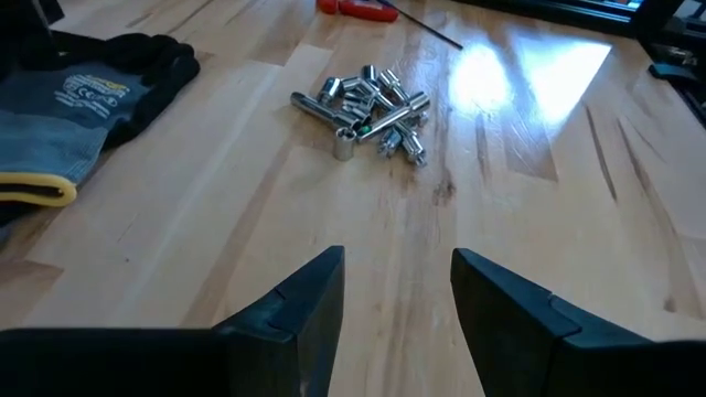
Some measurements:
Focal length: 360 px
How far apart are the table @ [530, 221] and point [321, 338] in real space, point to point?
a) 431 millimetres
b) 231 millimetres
b)
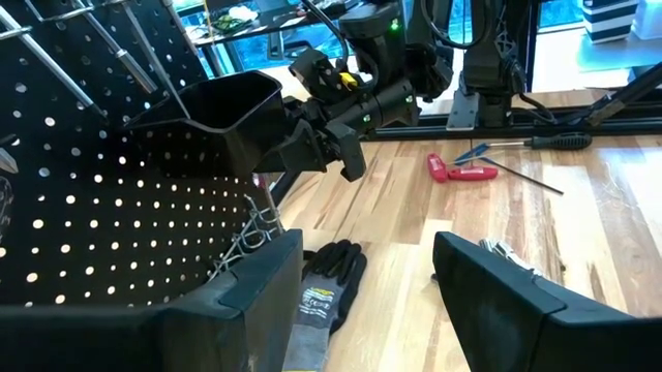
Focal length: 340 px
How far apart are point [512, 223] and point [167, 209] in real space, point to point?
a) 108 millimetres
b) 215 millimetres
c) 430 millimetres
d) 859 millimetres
c)
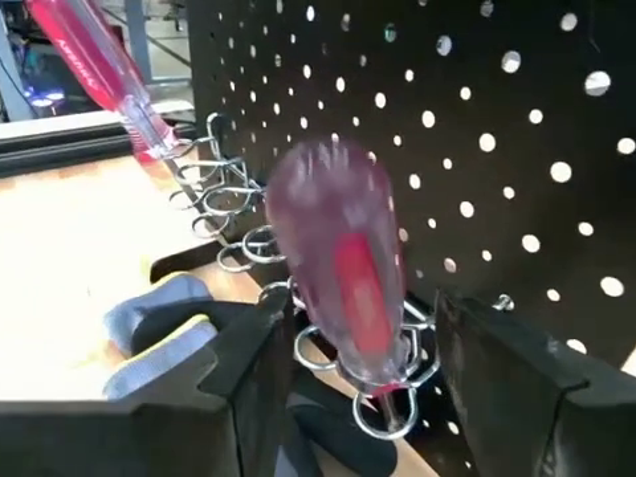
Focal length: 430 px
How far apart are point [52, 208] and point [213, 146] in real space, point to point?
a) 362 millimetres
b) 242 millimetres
b)
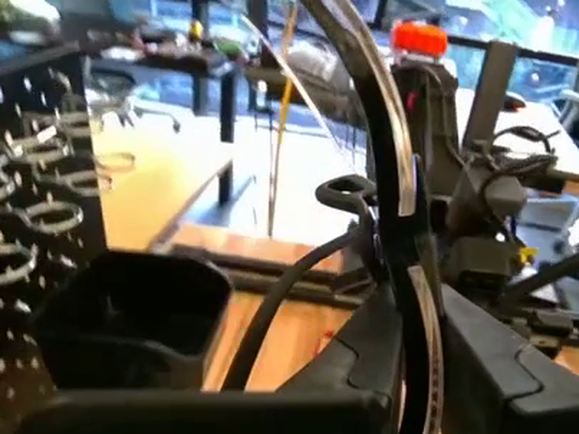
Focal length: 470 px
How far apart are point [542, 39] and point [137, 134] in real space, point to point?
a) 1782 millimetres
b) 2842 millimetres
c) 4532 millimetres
b)
